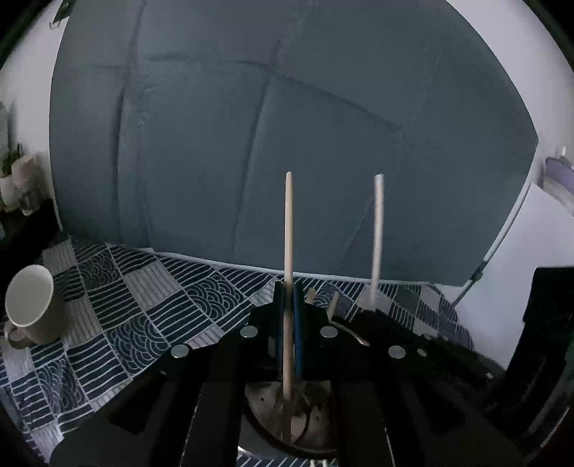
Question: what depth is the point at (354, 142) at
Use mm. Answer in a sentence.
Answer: The z-distance from the camera to the point at (354, 142) is 280 mm.

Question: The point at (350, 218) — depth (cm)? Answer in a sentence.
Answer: The z-distance from the camera to the point at (350, 218) is 36 cm.

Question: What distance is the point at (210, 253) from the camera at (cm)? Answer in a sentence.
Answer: In camera coordinates, the point at (210, 253) has a depth of 37 cm.

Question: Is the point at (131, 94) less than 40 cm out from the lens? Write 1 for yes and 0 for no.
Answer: 1

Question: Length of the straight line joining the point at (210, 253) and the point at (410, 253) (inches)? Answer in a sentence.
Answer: The distance from the point at (210, 253) to the point at (410, 253) is 16 in.

